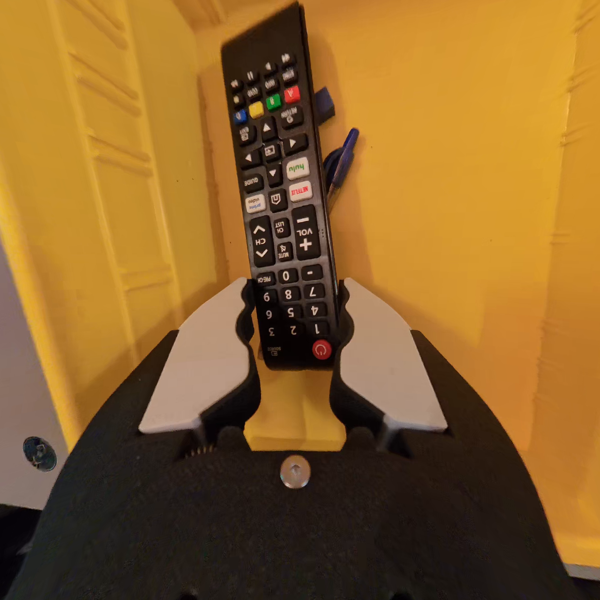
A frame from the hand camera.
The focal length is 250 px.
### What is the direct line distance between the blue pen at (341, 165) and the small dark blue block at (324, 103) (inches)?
Close to 1.2 in.

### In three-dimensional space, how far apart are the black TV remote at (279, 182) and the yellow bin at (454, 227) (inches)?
Estimated: 3.8 in.

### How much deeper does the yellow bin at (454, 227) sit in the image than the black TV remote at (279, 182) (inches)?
Just about 0.8 in.

